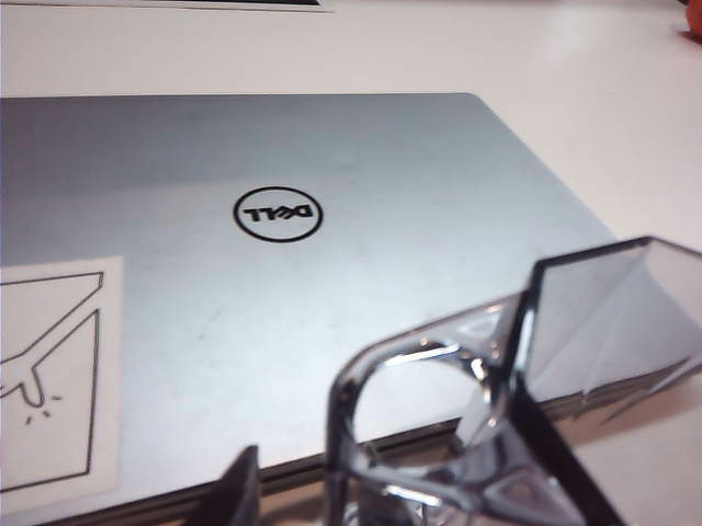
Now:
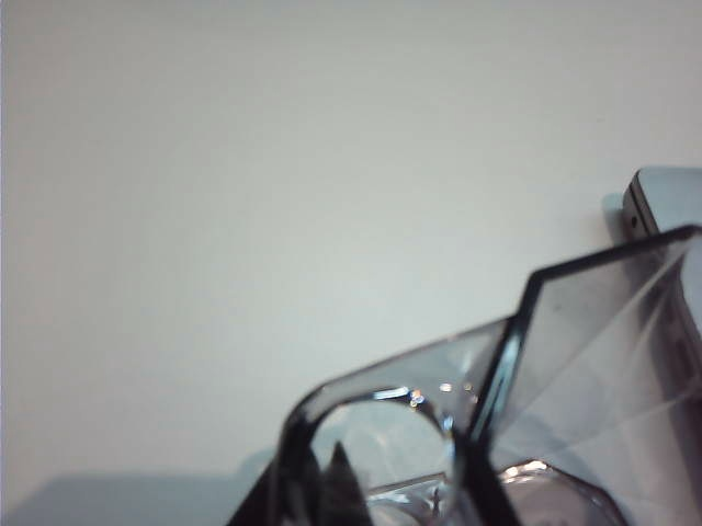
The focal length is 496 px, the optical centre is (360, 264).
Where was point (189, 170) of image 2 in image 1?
out of view
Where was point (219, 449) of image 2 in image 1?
out of view
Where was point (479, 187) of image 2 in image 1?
out of view
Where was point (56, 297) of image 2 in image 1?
out of view
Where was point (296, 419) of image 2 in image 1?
moved
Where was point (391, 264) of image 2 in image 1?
out of view
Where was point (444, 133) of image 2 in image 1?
out of view
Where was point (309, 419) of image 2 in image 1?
moved
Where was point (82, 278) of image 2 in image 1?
out of view
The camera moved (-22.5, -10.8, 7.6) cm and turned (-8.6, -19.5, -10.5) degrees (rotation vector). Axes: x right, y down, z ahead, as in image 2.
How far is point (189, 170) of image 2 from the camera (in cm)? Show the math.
In image 1: out of view, so can't triangulate
Depth ≈ 23.9 cm
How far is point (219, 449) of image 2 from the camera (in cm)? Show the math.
In image 1: out of view, so can't triangulate
Depth ≈ 16.2 cm
